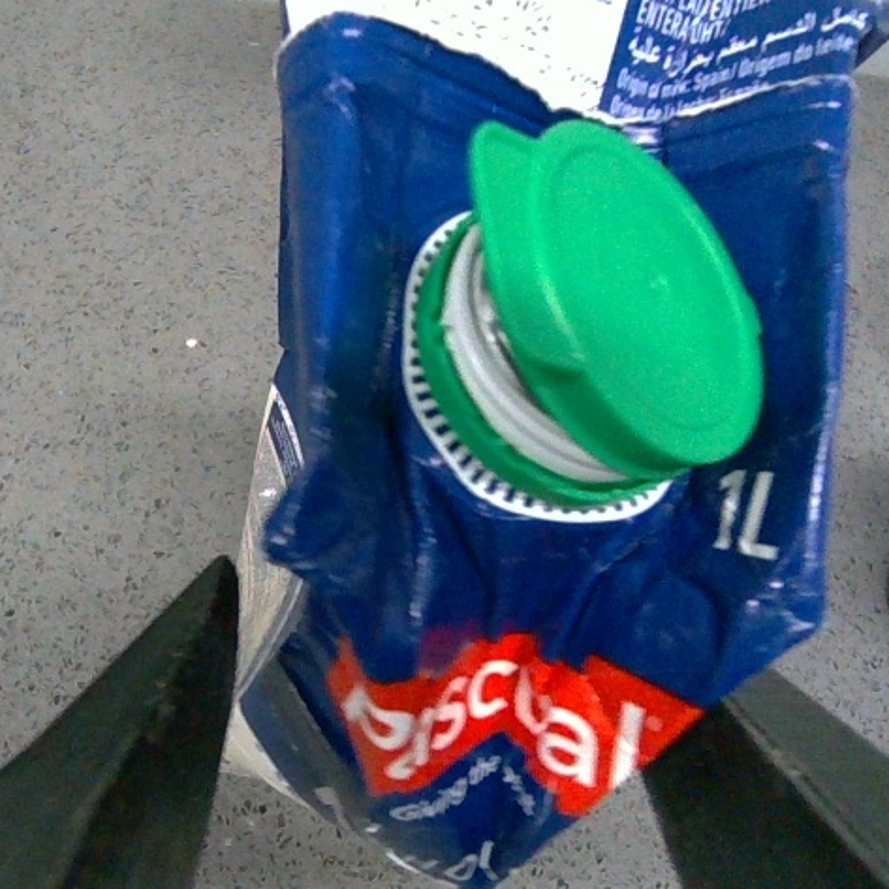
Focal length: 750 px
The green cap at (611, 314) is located 5.4 cm from the end effector's fingertips.
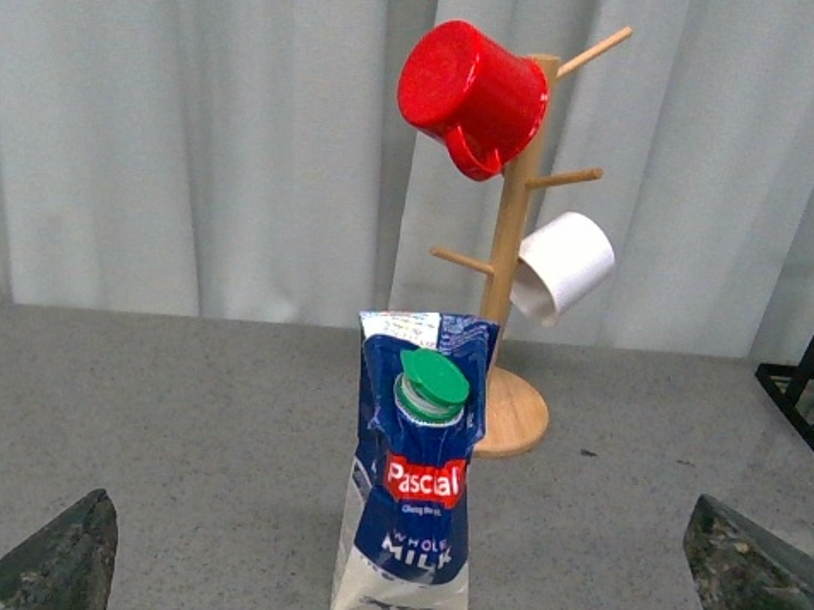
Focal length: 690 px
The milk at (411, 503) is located 19.1 cm from the end effector's fingertips.
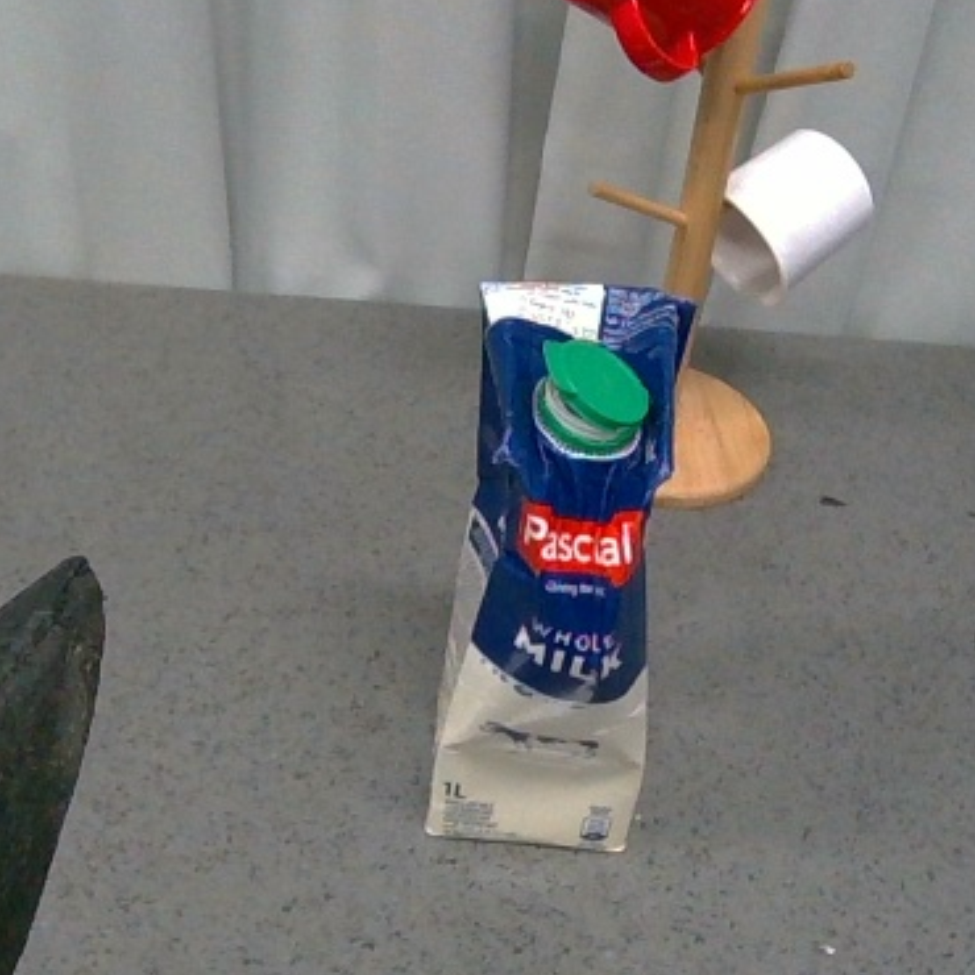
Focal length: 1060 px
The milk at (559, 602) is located 19.4 cm from the end effector's fingertips.
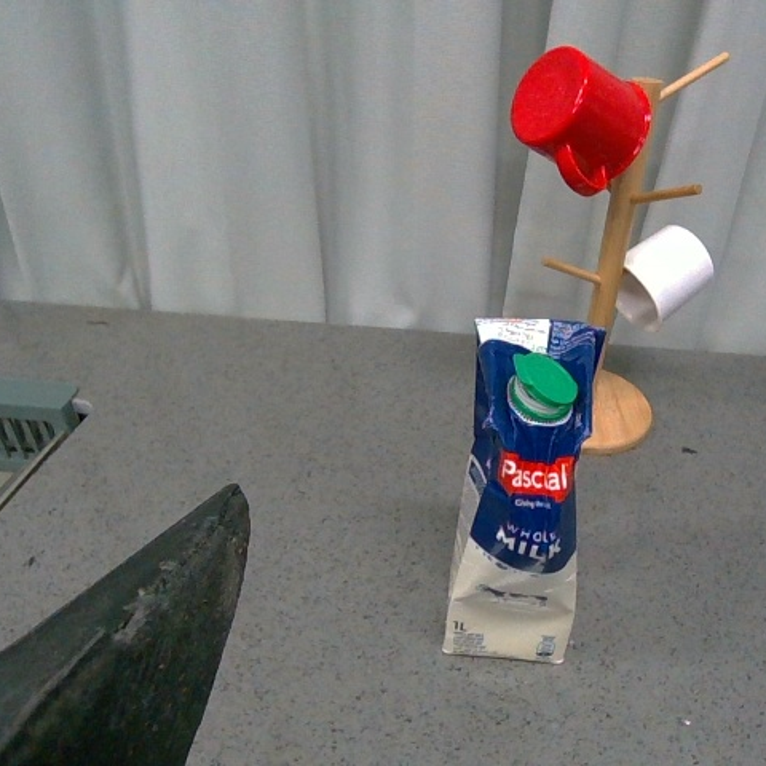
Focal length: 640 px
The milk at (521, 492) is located 19.0 cm from the end effector's fingertips.
